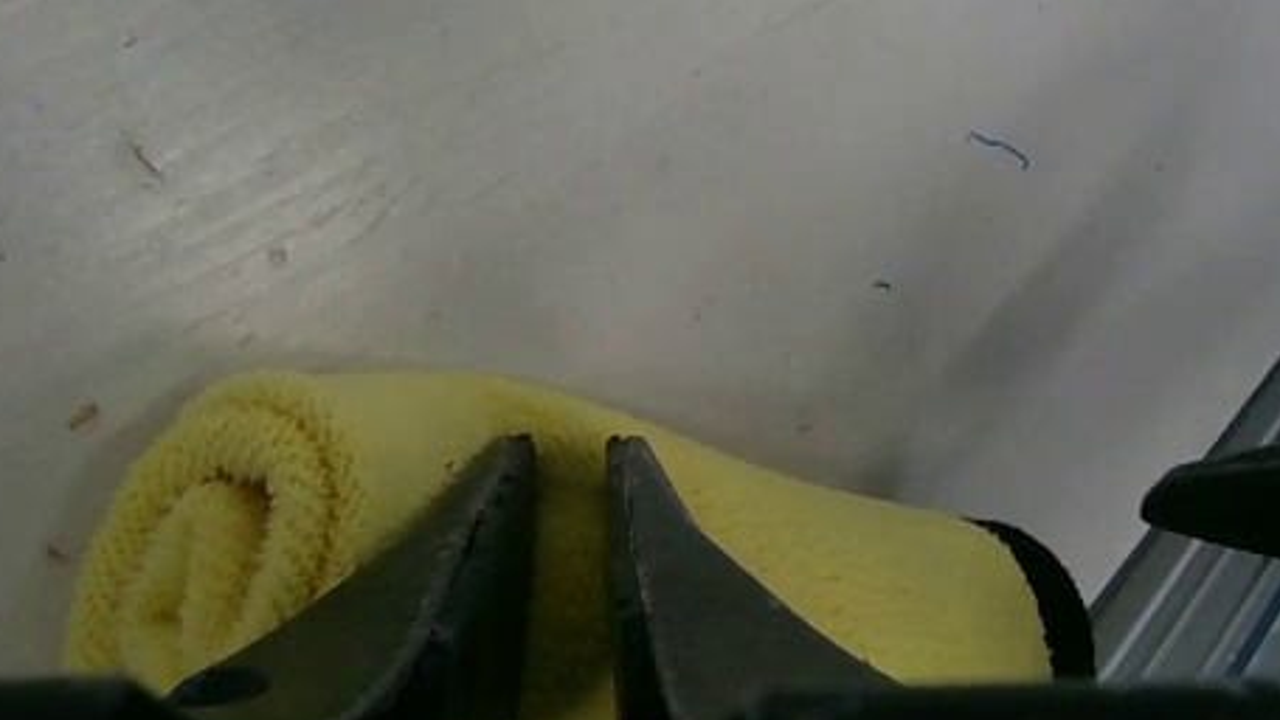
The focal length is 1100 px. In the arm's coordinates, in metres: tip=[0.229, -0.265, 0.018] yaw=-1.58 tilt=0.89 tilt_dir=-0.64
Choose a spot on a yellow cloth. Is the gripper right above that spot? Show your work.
Yellow cloth: pixel (282, 479)
Going straight down, the gripper lands at: (568, 451)
Offset right in the image ~ -0.042 m
Offset up in the image ~ 0.007 m (measured parallel to the ground, though from here the point appears below the landing spot)
Image right, in the arm's axes = (cos(yaw), sin(yaw)) = (cos(-1.58), sin(-1.58)) = (-0.009, -1.000)
Image up, in the arm's axes = (-sin(yaw), cos(yaw)) = (1.000, -0.009)
Move = offset right * image right + offset up * image up = -0.042 * (-0.009, -1.000) + 0.007 * (1.000, -0.009) = (0.007, 0.042) m
New position = tip + move = (0.229, -0.265) + (0.007, 0.042) = (0.236, -0.223) m
Distance to move = sqrt(0.007**2 + 0.042**2) = 0.043 m
Lined up (within 0.02 m)? 0.043 >= 0.02, so no
